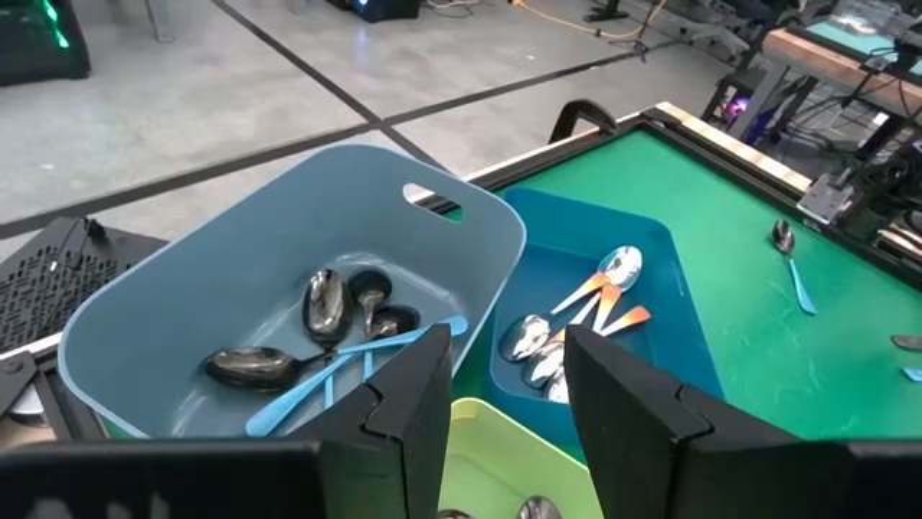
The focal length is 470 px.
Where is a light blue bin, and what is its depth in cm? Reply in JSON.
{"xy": [206, 300], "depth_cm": 31.3}
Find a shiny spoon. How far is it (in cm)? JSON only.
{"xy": [369, 283], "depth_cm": 41.6}
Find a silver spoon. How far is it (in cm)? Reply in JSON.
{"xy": [526, 333], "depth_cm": 43.2}
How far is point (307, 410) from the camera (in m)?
0.330
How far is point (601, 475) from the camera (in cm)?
8.5
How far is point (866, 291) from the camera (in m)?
0.619
